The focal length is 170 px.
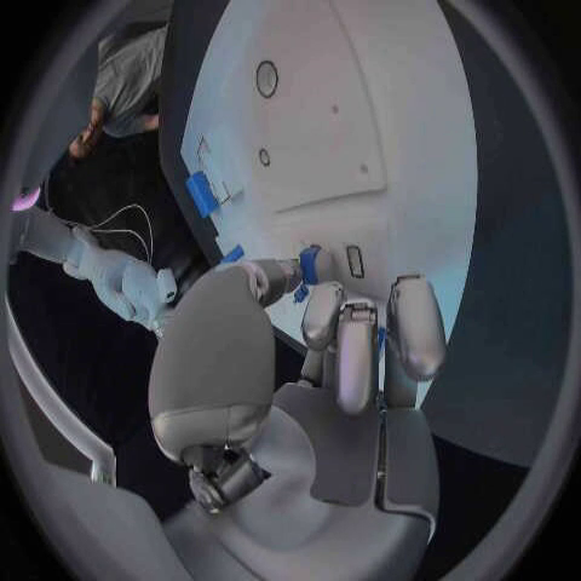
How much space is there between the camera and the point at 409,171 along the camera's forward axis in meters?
0.064

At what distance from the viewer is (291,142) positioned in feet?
0.311

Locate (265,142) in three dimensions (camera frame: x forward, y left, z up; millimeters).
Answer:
(108, 21, 93)

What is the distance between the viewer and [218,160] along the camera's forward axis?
15.4 centimetres

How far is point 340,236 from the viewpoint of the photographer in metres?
0.116

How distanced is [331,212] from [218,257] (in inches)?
16.33

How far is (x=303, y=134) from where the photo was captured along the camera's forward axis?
8.6 centimetres

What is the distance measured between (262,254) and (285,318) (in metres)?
0.139

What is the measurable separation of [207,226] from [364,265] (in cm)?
38.6

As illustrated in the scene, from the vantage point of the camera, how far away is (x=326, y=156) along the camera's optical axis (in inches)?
3.40

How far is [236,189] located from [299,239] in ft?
0.294

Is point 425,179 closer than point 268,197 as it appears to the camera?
Yes

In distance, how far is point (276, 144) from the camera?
0.103 m

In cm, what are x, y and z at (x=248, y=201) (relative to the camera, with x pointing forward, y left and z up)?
(17.9, 5.2, 8.4)

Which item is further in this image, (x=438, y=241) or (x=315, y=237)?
(x=315, y=237)

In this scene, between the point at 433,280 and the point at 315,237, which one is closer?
the point at 433,280

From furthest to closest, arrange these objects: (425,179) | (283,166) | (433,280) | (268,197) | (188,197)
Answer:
(188,197)
(268,197)
(283,166)
(433,280)
(425,179)

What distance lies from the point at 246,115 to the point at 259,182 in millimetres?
51

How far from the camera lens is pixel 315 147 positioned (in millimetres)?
87

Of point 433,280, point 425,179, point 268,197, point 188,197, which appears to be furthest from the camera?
point 188,197

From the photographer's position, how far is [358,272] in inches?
4.77

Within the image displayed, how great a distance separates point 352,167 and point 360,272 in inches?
2.48

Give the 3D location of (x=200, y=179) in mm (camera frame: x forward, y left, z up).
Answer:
(209, 142, 138)
